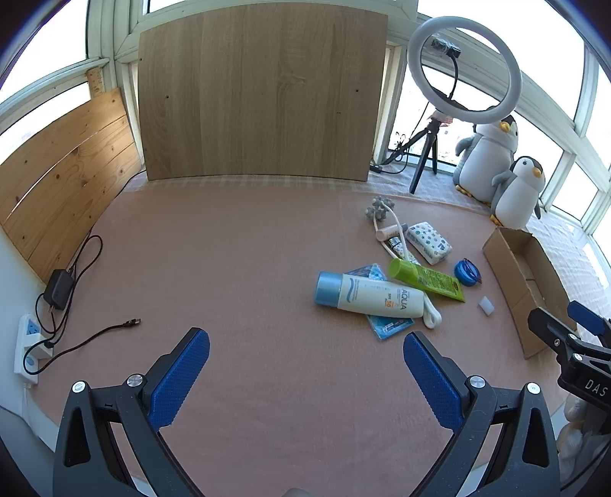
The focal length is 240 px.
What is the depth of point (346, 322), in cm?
28.8
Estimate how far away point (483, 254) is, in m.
0.388
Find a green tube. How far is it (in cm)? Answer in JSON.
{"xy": [423, 278], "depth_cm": 29.1}
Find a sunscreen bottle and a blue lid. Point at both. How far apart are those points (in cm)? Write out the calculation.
Sunscreen bottle: at (357, 294), depth ≈ 27.8 cm
Blue lid: at (329, 282), depth ≈ 28.5 cm
Offset across the image ≈ 3.6 cm
Depth offset = 28.5 - 27.8 = 0.7 cm
Total distance = √(offset across the image² + depth offset²) = √(3.6² + 0.7²) = 3.7 cm
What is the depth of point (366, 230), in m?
0.401
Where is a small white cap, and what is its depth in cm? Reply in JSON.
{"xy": [487, 306], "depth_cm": 29.7}
